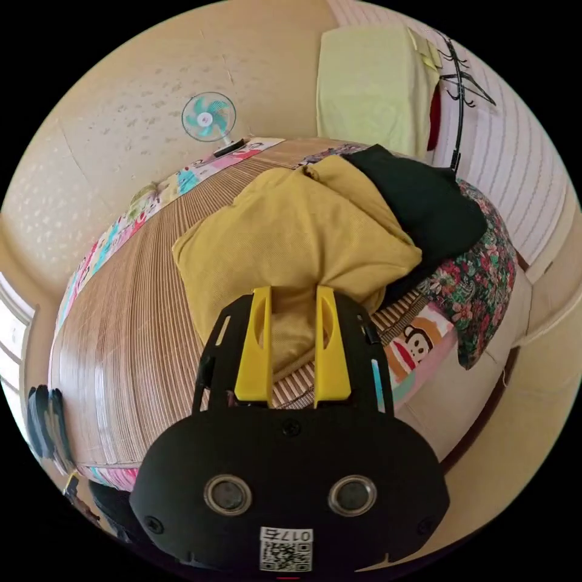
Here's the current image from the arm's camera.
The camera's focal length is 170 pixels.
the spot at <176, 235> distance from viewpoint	302 millimeters
